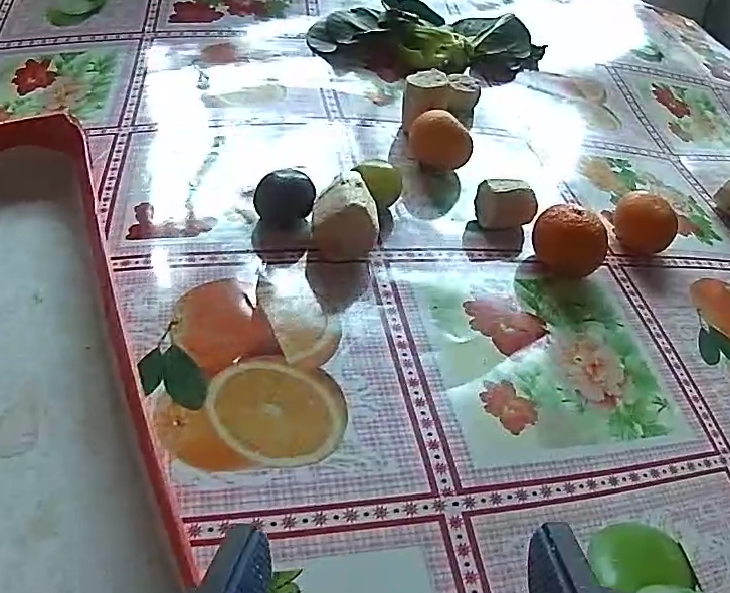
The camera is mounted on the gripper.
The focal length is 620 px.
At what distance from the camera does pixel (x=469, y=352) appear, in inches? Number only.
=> 9.3
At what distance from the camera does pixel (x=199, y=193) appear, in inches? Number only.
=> 11.5
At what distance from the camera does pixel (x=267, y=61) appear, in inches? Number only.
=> 15.8
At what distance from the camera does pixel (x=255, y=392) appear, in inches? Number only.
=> 8.2
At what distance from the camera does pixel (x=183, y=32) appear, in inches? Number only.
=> 16.2
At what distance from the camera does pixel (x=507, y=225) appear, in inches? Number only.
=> 11.6
